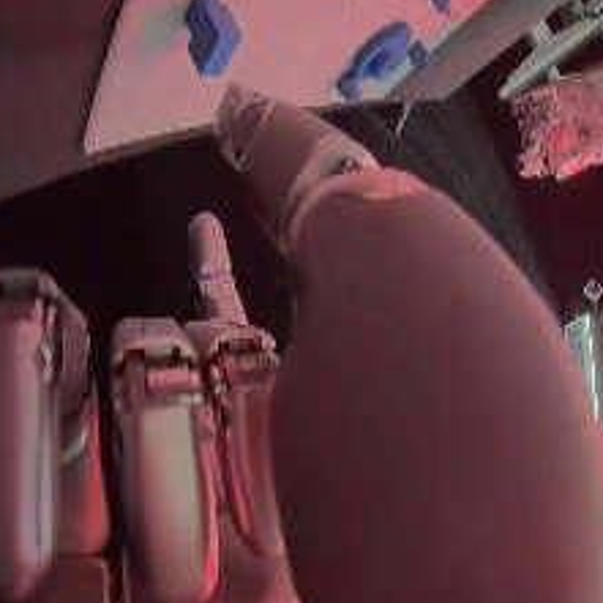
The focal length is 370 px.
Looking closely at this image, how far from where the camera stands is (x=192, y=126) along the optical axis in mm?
233

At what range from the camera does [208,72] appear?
144 millimetres

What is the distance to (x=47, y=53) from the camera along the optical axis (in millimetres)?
113

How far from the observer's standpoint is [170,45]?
151mm

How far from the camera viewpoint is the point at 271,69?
0.760 ft

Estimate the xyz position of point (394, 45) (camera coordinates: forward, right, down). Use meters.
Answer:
(0.281, 0.079, -0.176)

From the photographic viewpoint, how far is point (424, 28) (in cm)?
31.7

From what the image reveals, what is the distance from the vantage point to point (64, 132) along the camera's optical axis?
0.158 m

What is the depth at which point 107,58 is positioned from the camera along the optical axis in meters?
0.134

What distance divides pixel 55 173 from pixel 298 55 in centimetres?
17.0

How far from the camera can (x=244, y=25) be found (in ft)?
0.562

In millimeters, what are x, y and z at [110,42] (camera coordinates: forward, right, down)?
(130, -82, -88)

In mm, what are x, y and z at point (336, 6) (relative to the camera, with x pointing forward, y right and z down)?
(202, 22, -148)

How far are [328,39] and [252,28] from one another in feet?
0.269
